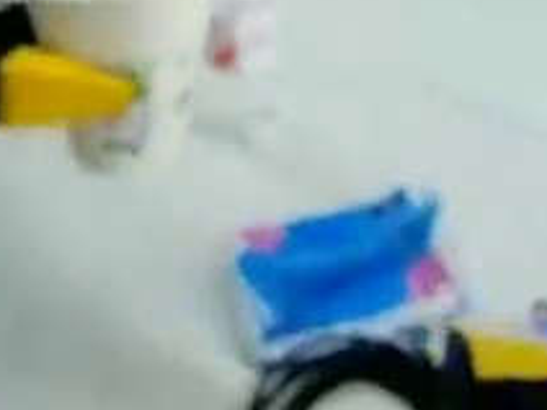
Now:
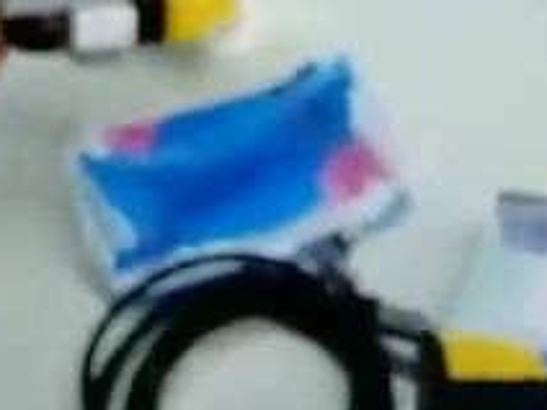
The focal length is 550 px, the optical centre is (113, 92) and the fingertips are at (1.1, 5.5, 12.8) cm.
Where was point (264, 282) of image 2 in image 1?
[367, 356]
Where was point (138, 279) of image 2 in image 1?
[277, 349]
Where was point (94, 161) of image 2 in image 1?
[243, 258]
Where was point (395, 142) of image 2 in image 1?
[459, 259]
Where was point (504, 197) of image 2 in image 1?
[537, 305]
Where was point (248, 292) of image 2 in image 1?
[356, 363]
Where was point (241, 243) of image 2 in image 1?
[350, 327]
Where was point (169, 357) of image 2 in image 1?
[302, 406]
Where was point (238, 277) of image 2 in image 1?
[350, 352]
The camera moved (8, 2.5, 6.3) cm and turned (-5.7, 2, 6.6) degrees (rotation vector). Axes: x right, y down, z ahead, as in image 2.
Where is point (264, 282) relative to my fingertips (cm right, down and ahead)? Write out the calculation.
Same point in image 1: (367, 356)
Lens distortion: too large to triangulate
Estimated depth ≈ 18.8 cm
Right of the camera ≈ 5.5 cm
Down from the camera ≈ 7.0 cm
From the fingertips = (right, down, depth) - fingertips = (5.5, 7.0, 18.8) - (1.1, 5.5, 12.8) = (4.4, 1.5, 6.0) cm
Between the fingers? no
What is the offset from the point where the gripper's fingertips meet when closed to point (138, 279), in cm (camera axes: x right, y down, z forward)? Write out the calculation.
Same point in image 1: (277, 349)
Lens distortion: too large to triangulate
Estimated depth ≈ 20.8 cm
Right of the camera ≈ 1.0 cm
Down from the camera ≈ 7.4 cm
From the fingertips = (right, down, depth) - fingertips = (1.0, 7.4, 20.8) - (1.1, 5.5, 12.8) = (-0.1, 1.9, 8.0) cm
Between the fingers? no
